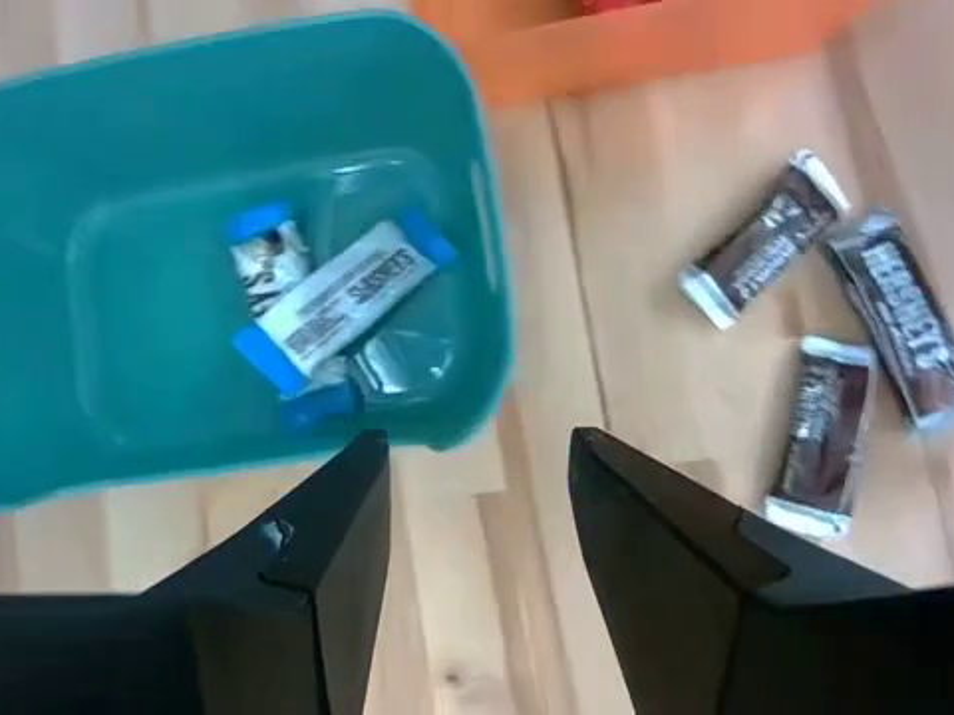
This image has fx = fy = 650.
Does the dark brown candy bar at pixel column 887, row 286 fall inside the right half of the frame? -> yes
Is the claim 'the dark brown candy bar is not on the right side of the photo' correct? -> no
